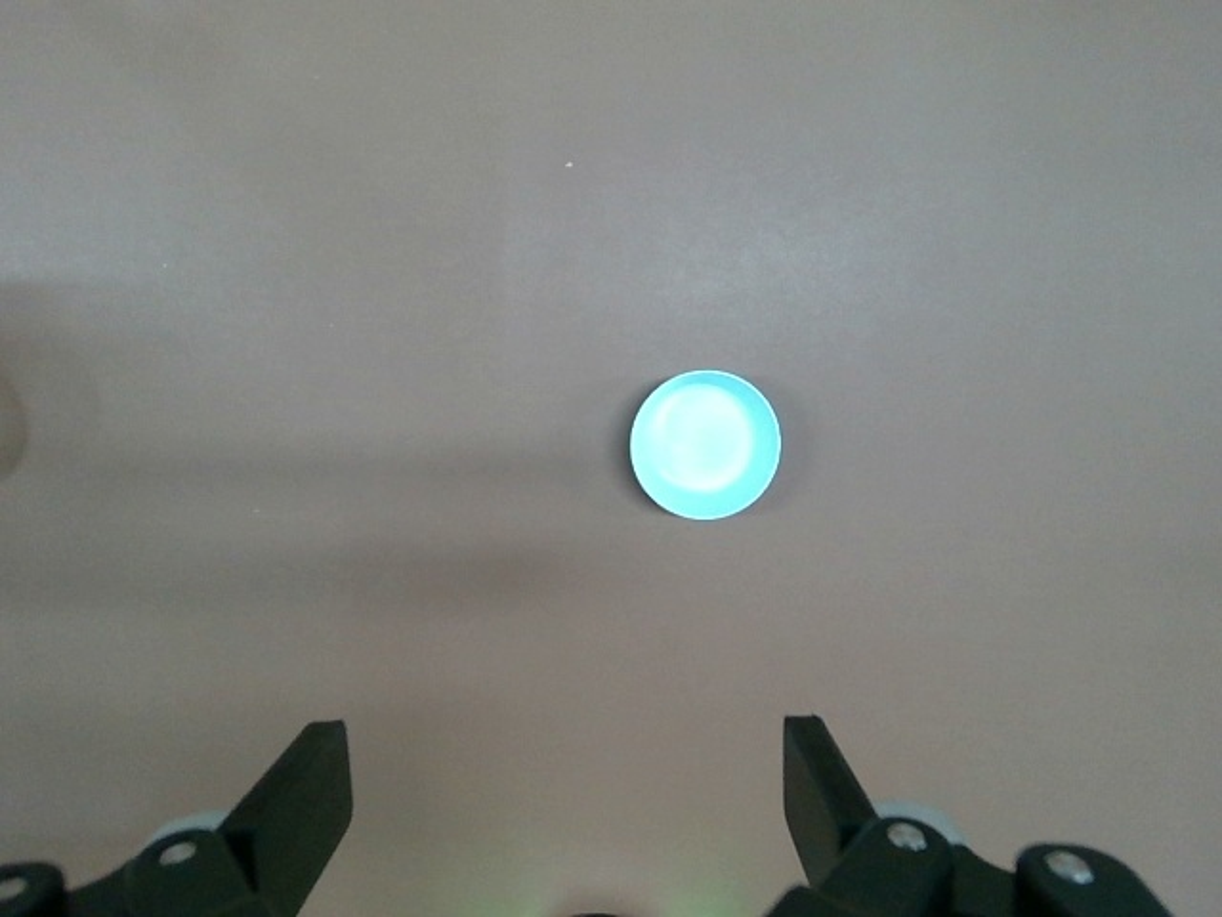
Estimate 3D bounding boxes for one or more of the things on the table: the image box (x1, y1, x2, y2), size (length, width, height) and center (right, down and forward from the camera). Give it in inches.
1. light blue round lid: [630, 371, 781, 520]; [4.6, 4.5, 1.4]; [3.0, -0.5, 23.9] in

